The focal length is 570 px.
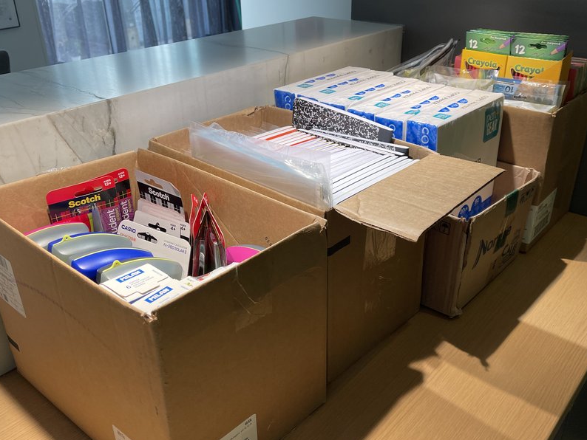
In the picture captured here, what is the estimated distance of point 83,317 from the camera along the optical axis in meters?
0.64

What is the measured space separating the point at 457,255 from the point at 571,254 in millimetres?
386

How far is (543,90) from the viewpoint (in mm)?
1090

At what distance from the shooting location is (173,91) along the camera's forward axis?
1019 millimetres

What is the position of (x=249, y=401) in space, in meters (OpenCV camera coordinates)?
(-0.05, 0.22, 0.68)

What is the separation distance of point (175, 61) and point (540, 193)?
0.78m

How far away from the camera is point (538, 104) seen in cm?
110

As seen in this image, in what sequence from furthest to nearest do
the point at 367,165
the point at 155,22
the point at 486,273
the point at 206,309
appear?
1. the point at 155,22
2. the point at 486,273
3. the point at 367,165
4. the point at 206,309

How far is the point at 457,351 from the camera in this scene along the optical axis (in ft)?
2.99

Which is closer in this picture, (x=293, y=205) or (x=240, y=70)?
(x=293, y=205)

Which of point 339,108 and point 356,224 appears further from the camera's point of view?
point 339,108

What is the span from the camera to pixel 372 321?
90 centimetres

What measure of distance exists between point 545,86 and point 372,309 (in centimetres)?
58

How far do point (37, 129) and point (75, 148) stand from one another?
0.07m

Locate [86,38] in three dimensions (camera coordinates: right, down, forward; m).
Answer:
(-1.40, -1.23, 3.95)

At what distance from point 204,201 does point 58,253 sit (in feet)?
0.65

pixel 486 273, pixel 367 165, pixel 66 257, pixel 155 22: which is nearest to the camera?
pixel 66 257

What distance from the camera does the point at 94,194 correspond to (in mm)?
887

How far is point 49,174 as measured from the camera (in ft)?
2.75

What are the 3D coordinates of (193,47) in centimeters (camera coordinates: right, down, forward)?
(-22, -38, 129)

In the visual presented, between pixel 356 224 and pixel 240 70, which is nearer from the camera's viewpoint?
pixel 356 224

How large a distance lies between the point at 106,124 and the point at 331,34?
2.15ft

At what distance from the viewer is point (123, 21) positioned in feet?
13.5
